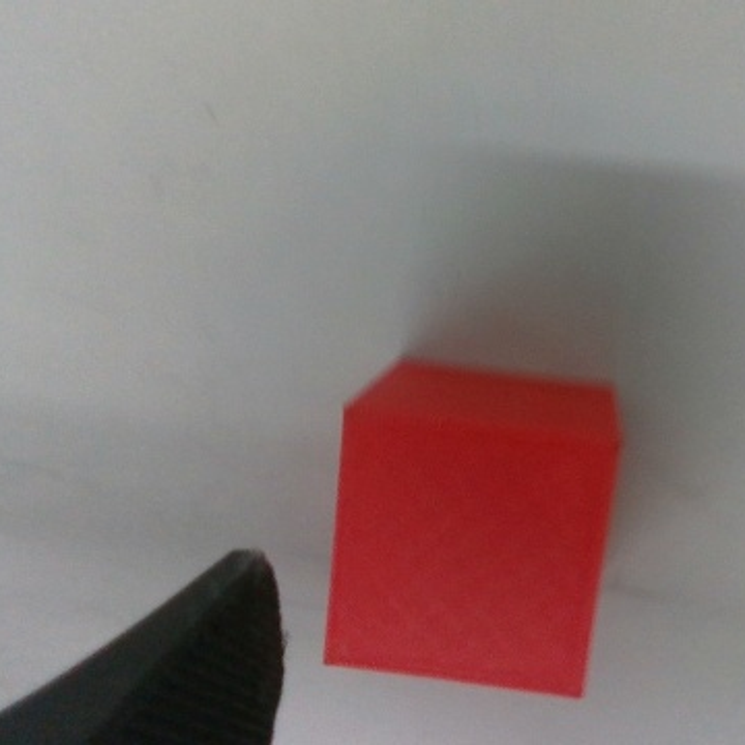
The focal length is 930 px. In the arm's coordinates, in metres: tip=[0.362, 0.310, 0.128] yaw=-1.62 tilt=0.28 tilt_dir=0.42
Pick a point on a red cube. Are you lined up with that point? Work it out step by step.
Red cube: at (472, 518)
Where the gripper would land: (580, 527)
Error right in the image ≈ -0.018 m
Error up in the image ≈ 0.001 m
Image right, in the arm's axes = (cos(yaw), sin(yaw)) = (cos(-1.62), sin(-1.62)) = (-0.049, -0.999)
Image up, in the arm's axes = (-sin(yaw), cos(yaw)) = (0.999, -0.049)
Move = error right · image right + error up · image up = -0.018 · (-0.049, -0.999) + 0.001 · (0.999, -0.049) = (0.002, 0.018) m
Goal = tip + move = (0.362, 0.310) + (0.002, 0.018) = (0.364, 0.328) m
Length of the move = √(0.002² + 0.018²) = 0.018 m
Lined up (within 0.02 m)? 0.018 < 0.02, so yes
